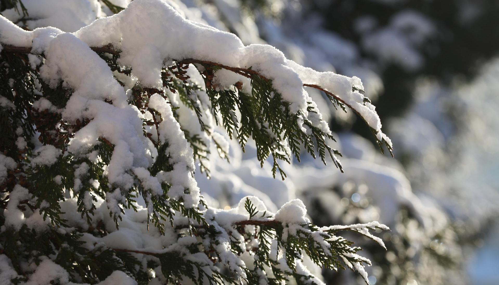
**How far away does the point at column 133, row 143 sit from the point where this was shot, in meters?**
0.560m

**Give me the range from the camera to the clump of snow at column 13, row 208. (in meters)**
0.655m

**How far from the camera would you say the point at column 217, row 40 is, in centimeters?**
61.3cm

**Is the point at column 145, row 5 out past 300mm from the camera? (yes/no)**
yes

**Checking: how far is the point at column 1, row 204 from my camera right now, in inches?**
26.6in

